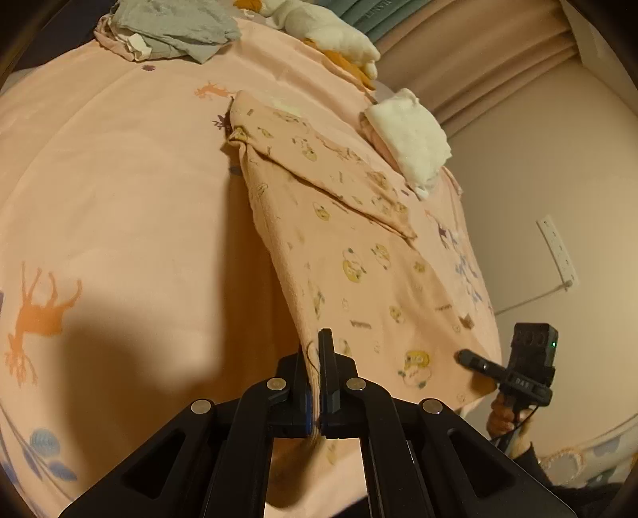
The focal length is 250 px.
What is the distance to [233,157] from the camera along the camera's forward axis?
0.25 metres

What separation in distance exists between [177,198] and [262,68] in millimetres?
463

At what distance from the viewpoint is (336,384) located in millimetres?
82

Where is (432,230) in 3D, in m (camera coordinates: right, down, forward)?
(0.309, -0.114, 0.606)

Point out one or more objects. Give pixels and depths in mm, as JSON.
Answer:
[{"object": "pink sheet", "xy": [119, 199], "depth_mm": 143}]

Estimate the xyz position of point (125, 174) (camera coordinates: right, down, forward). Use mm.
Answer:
(-167, -86, 152)

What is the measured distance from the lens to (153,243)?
0.15 m

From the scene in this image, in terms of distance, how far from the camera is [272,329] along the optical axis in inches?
7.52

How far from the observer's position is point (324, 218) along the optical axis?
29.1 cm

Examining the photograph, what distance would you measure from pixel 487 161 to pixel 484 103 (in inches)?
18.55

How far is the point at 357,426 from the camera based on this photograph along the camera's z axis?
0.07m

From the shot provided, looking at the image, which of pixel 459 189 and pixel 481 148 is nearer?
pixel 459 189

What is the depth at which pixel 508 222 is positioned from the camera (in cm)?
108.4

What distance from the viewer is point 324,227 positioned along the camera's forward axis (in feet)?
0.92

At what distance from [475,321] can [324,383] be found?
66.9 centimetres

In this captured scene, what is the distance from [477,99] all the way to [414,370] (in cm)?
184.7

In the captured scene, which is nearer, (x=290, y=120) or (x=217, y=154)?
(x=217, y=154)
